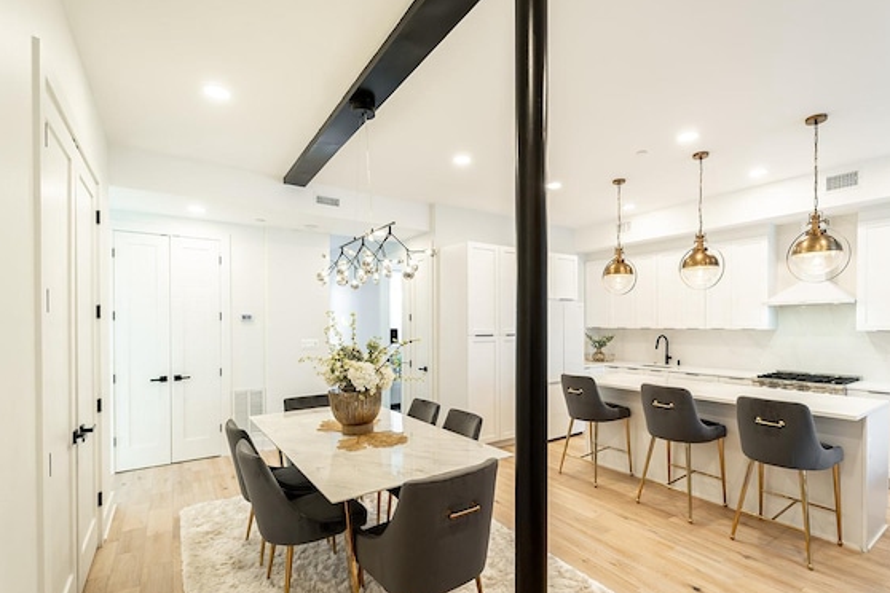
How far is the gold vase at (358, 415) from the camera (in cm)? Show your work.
Endpoints: (330, 407), (381, 407)
True span ≈ 33.5 cm
Span in pixels = 381 − 330 = 51 px
Focal length ≈ 430 px
Distance = focal length × true span / span in pixels = 430 × 33.5 / 51 = 282.5 cm
